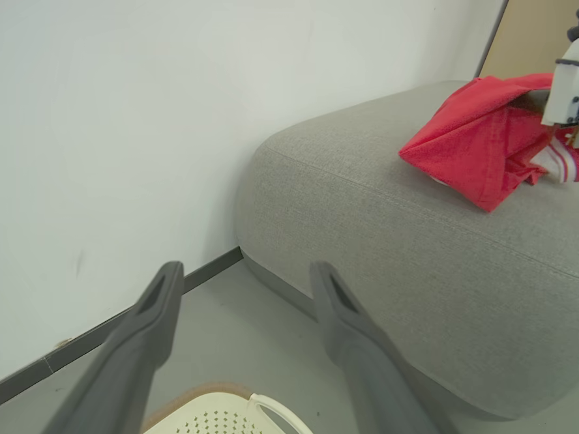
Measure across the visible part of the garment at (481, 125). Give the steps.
True size ≈ 13.2 cm
Endpoints: (461, 88), (515, 188)
Size in pixels = sqrt((515 - 461)^2 + (188 - 88)^2) = 114 px
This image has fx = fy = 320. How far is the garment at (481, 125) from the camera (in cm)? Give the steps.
Depth = focal length * true size / size in pixels = 320 * 13.2 / 114 = 37.1 cm
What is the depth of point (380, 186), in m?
0.431
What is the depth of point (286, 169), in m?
0.517
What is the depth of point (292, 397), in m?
0.535
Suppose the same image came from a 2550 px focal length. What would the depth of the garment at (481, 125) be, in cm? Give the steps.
Depth = focal length * true size / size in pixels = 2550 * 13.2 / 114 = 295.3 cm
